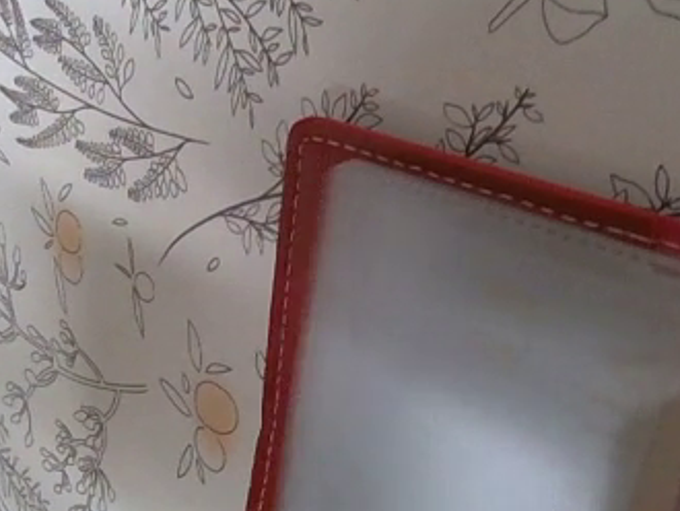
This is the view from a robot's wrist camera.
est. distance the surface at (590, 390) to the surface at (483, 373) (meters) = 0.015
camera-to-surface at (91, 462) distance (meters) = 0.197
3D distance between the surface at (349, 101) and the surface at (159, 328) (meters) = 0.071
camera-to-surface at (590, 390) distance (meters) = 0.102
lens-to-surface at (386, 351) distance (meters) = 0.122
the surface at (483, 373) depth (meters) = 0.111
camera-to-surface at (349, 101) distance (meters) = 0.128
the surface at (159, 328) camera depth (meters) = 0.170
